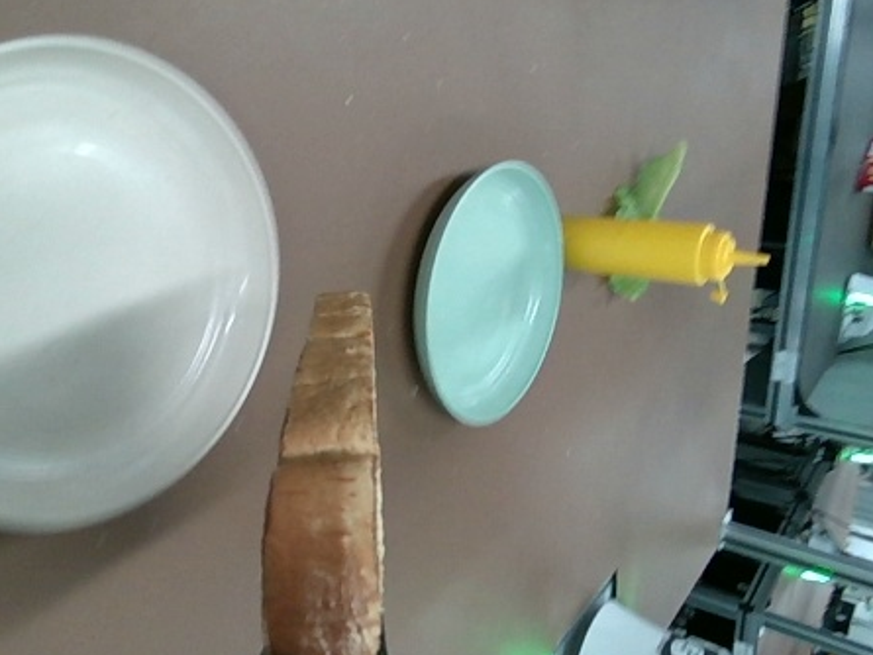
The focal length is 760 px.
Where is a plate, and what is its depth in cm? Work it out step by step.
Position in the image: (44, 263)
Edges: (44, 36), (44, 530)
Size in pixels = 530 − 36 = 494 px
Actual size ≈ 19.8 cm
Depth = focal length × actual size / size in pixels = 760 × 19.8 / 494 = 30.5 cm
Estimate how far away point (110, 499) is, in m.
0.345
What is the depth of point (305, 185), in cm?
43.5
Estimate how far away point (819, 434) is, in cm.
216.3
